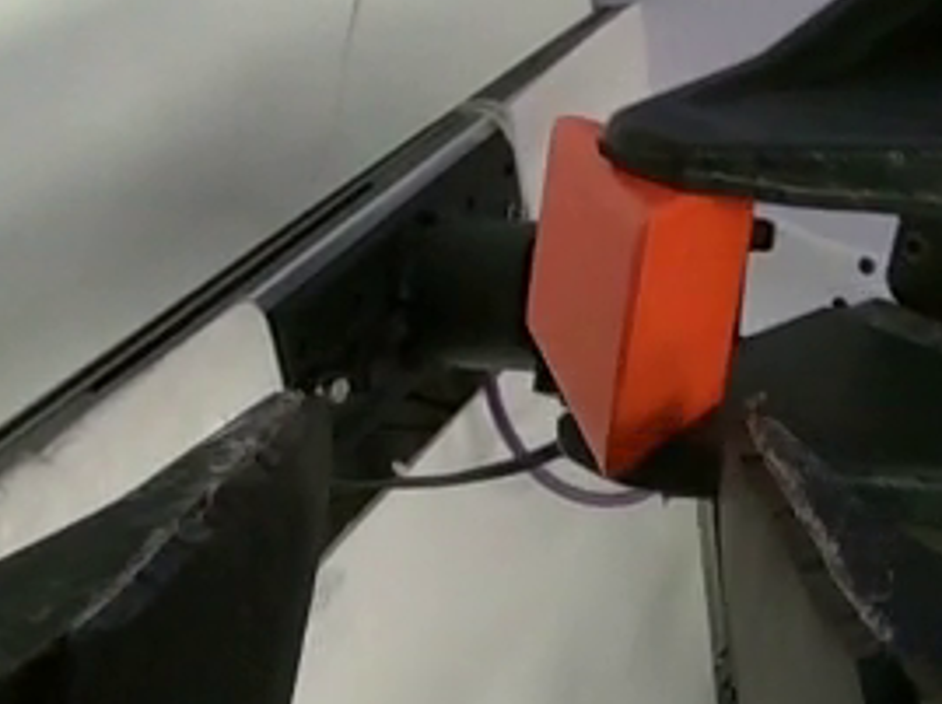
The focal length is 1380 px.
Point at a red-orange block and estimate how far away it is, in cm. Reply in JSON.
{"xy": [635, 264], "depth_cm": 14.0}
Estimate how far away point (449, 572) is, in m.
0.648
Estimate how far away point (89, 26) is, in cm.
41.6
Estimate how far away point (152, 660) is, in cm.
9.4
